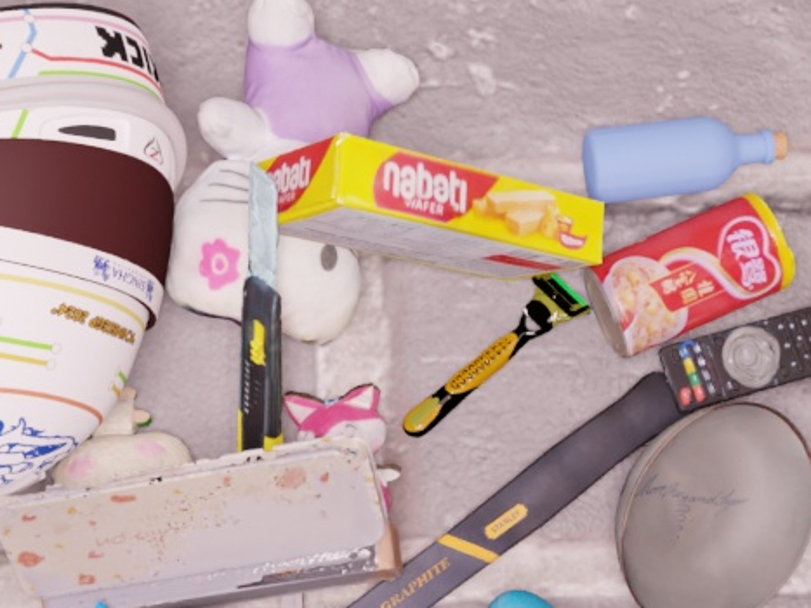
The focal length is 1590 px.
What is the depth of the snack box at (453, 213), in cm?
95.5
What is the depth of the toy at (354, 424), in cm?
100.4
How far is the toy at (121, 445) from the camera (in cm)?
100.4
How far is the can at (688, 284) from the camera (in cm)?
102.6
